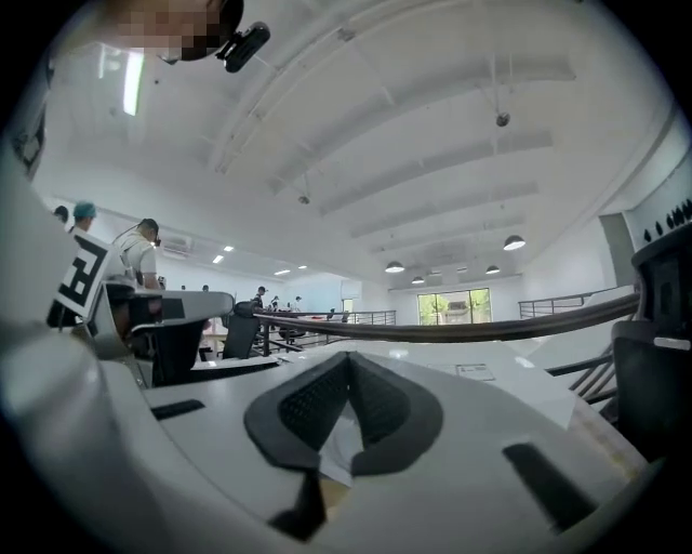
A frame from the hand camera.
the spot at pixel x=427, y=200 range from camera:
364 cm
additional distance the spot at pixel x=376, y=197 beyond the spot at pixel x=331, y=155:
124 cm
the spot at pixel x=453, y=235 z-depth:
451 cm
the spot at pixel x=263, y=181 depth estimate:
290 cm
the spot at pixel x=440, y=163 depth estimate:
255 cm
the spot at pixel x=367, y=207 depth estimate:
407 cm
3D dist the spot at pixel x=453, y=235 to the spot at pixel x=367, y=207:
289 cm
